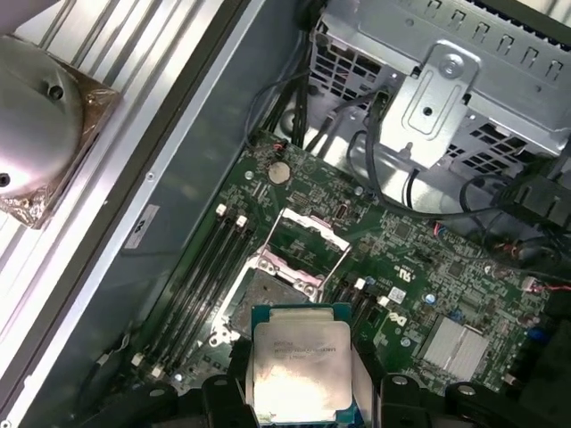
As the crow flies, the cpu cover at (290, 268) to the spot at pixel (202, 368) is 116 mm.
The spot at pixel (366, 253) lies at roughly 317 mm from the camera.
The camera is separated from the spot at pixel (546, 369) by 272 mm.
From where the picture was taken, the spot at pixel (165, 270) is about 302 mm away.
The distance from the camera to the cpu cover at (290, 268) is 310 mm.
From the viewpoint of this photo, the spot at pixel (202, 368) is 307 mm away.
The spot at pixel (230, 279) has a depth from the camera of 317 mm.
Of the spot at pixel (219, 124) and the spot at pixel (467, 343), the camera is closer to the spot at pixel (219, 124).
